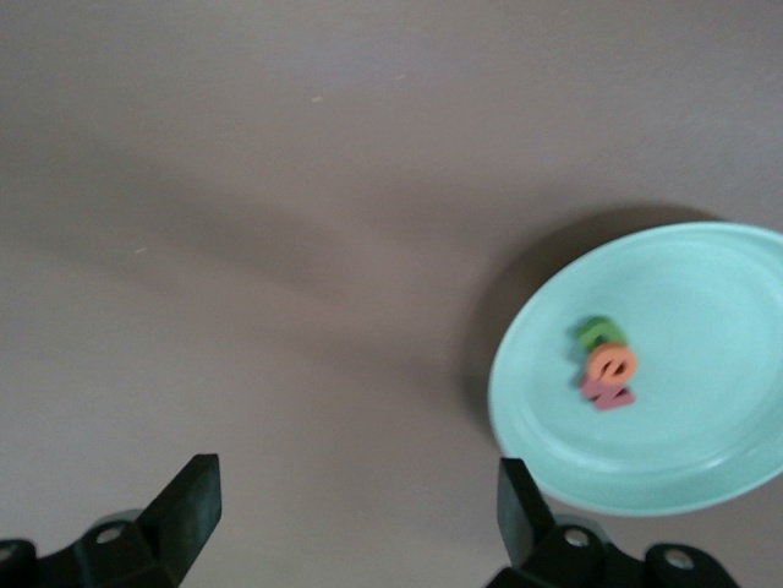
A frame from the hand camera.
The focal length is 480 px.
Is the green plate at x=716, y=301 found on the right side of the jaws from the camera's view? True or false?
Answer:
true
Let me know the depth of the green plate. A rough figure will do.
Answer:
10 in or so.
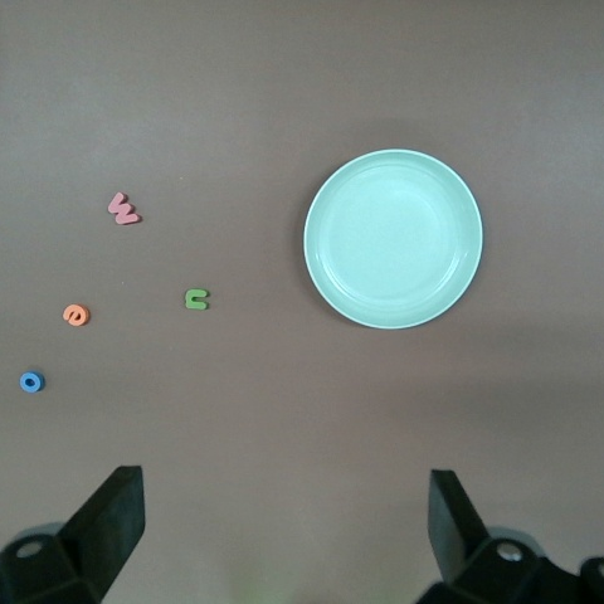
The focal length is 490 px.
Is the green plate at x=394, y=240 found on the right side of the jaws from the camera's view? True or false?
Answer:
true
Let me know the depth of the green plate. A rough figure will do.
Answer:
22 in or so.
